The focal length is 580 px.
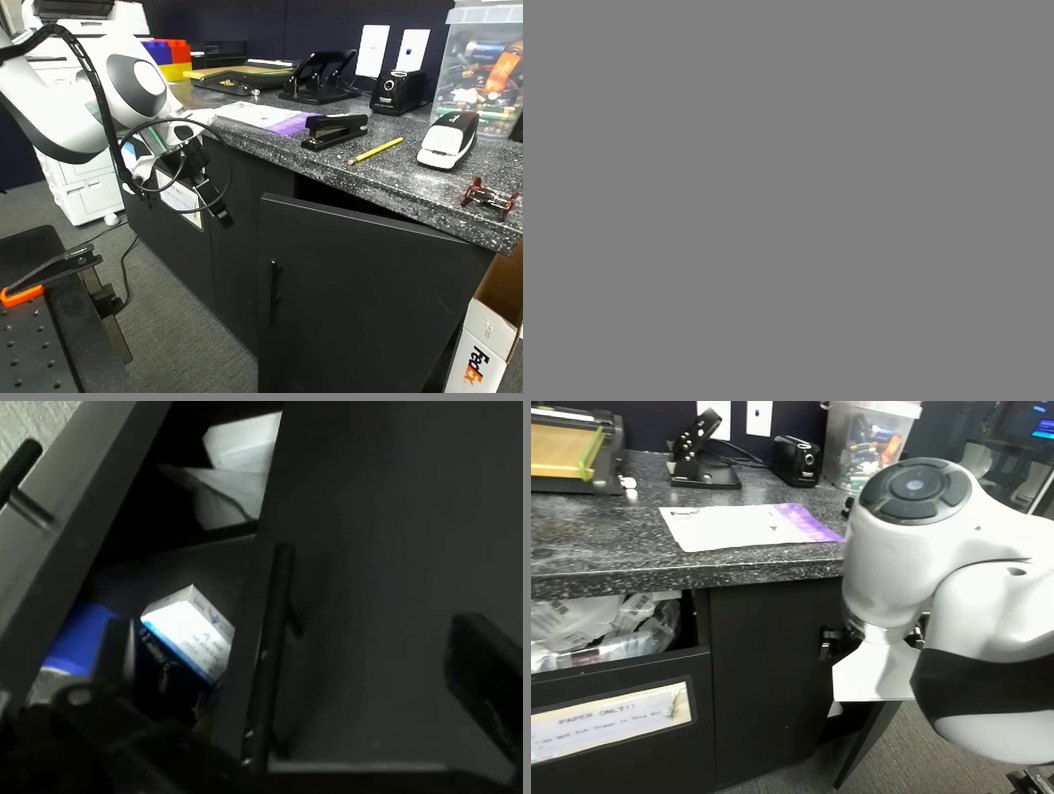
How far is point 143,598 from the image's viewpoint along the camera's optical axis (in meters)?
0.531

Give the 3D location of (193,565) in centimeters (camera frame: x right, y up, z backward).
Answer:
(-6.0, 2.8, -50.2)

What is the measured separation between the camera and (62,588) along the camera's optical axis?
0.798 feet

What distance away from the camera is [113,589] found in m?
0.530

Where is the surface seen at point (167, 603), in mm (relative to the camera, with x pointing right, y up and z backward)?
(-84, -5, -512)

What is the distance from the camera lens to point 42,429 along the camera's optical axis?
100.7 cm

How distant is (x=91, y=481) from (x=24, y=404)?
0.819m

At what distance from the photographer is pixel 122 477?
0.302 meters

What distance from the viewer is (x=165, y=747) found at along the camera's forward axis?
94 millimetres

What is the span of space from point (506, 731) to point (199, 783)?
82 millimetres

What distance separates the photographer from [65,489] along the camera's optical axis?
307 mm

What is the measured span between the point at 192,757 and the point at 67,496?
0.236 metres

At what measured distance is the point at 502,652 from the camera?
0.460ft

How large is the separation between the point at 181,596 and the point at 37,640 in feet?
0.947

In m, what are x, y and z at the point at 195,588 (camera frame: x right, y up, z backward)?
(-0.060, 0.008, -0.512)

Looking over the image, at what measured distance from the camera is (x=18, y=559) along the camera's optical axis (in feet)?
0.896
